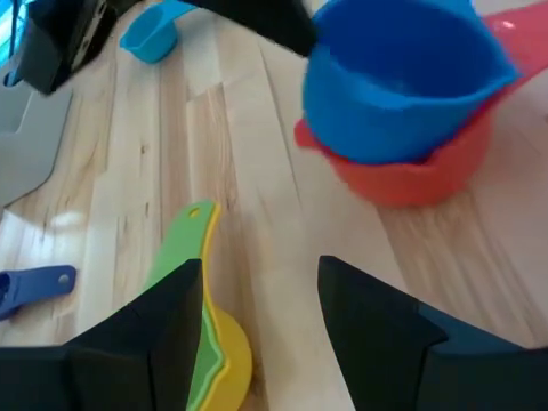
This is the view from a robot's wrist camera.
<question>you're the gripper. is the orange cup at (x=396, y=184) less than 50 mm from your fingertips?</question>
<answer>no</answer>
